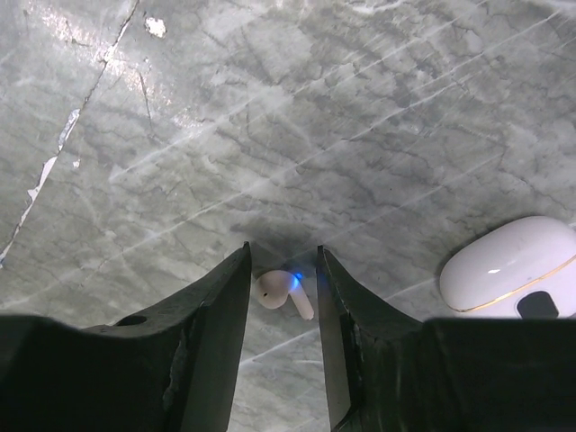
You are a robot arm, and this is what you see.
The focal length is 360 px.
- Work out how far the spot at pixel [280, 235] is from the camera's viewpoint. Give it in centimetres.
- 14.8 centimetres.
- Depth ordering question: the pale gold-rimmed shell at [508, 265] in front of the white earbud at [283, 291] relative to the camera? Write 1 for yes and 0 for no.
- 1
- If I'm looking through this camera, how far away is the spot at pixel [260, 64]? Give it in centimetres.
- 12.2 centimetres.
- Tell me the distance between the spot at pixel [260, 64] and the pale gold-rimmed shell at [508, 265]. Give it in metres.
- 0.114 metres.
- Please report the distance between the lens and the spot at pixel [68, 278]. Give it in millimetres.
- 159 millimetres.
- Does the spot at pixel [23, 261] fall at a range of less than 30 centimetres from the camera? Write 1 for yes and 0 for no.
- 1
